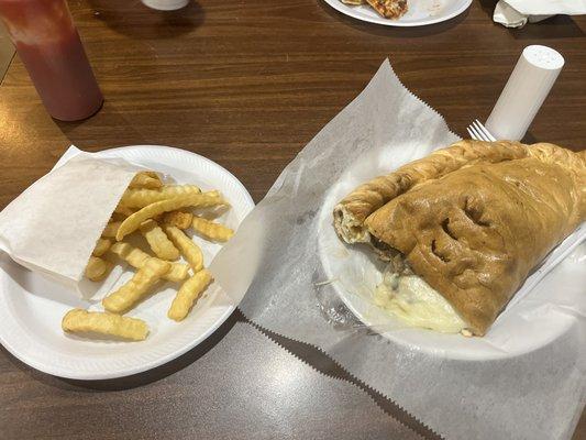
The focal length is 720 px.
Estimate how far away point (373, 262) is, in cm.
61.2
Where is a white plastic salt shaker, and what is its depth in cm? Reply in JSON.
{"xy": [524, 92], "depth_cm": 69.8}
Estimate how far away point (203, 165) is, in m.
0.657
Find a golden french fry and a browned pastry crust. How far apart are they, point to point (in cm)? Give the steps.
Golden french fry: at (166, 208), depth ≈ 59.1 cm
Browned pastry crust: at (483, 220), depth ≈ 57.0 cm
Gap in the image plane ≈ 25.6 cm
Depth gap = 59.1 - 57.0 = 2.1 cm
Total distance = sqrt(gap in the image plane^2 + depth gap^2) = sqrt(25.6^2 + 2.1^2) = 25.7 cm
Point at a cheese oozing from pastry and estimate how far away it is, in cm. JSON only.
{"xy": [417, 303], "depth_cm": 58.0}
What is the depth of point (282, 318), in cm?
57.1
